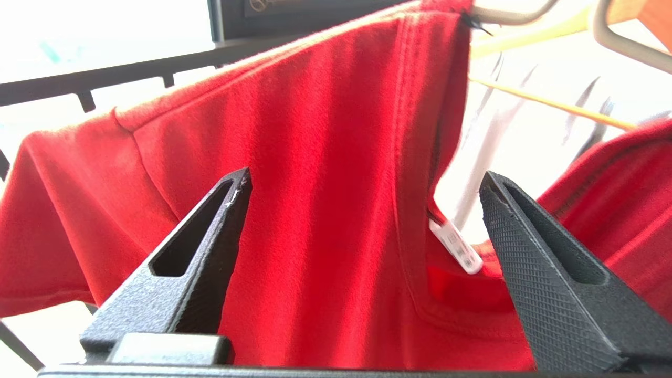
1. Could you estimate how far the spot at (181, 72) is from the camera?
24.1 in
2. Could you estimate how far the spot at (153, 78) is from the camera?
23.1 in
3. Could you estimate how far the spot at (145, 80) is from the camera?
22.9 in
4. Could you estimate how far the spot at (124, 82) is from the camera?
22.2 in
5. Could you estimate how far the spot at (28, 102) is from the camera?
19.5 in
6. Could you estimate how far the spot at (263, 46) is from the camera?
27.5 in
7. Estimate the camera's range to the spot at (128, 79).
22.2 in
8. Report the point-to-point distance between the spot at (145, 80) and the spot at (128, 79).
1.1 in
